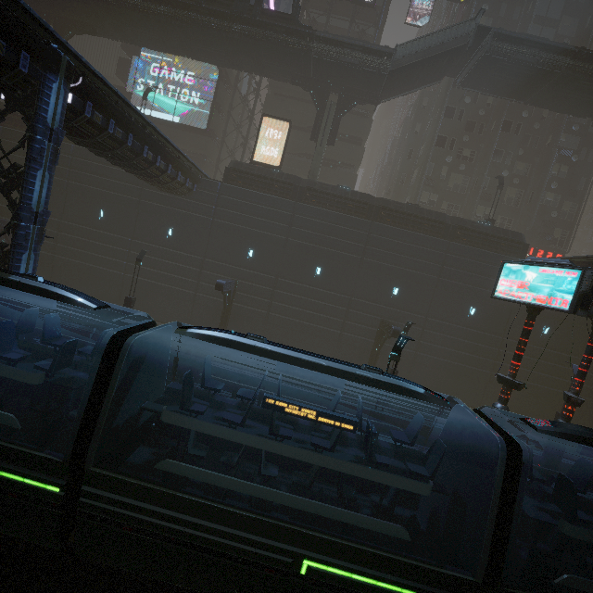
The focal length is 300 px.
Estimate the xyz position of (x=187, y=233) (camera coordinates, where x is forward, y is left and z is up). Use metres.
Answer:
(23.45, 8.61, 5.02)

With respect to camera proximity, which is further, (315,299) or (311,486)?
(315,299)

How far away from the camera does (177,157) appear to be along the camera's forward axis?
18672mm

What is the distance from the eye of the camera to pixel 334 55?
22.6m

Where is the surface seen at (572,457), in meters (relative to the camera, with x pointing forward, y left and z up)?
(18.52, -17.21, -10.04)

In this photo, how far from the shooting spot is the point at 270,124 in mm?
32656

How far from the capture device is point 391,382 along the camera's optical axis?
6.58 metres

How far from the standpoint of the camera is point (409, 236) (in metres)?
22.4

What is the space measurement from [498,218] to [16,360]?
4022cm

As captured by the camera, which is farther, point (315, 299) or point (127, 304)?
point (315, 299)

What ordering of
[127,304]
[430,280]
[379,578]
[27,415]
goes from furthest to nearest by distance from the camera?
[430,280]
[127,304]
[27,415]
[379,578]

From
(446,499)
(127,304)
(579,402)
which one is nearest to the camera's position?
(446,499)

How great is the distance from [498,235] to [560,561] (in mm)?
20919

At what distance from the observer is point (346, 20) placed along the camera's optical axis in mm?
32625

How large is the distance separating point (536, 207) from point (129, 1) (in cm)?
4079

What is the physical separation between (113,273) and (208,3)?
2198 cm

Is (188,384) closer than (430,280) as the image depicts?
Yes

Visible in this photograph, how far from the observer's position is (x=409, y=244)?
22.5 m

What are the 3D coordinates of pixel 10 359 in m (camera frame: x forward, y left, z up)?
(6.39, 6.16, -1.35)

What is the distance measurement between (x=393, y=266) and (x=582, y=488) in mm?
16987

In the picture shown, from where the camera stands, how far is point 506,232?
901 inches

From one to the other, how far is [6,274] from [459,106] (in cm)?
3867

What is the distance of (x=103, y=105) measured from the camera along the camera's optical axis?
12.2 m
